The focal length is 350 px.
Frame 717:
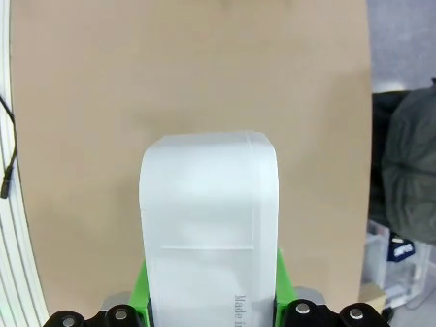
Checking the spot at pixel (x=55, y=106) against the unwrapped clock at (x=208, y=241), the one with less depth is the unwrapped clock at (x=208, y=241).
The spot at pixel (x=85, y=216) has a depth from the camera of 518 millimeters.
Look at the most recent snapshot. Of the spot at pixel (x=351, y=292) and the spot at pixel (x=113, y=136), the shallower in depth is the spot at pixel (x=113, y=136).
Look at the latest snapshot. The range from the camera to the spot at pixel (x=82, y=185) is 510 millimeters.
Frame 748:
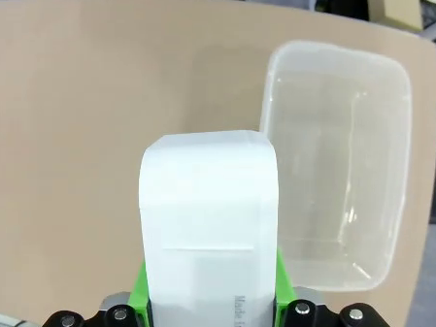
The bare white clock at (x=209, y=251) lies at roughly 107 millimeters from the camera.
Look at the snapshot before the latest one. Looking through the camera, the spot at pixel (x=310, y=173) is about 593 millimeters away.
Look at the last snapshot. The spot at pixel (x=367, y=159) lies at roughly 541 millimeters from the camera.
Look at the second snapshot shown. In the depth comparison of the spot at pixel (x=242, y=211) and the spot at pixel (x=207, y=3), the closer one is the spot at pixel (x=242, y=211).
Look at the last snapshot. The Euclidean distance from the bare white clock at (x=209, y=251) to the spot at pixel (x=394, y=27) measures 1489 millimeters.
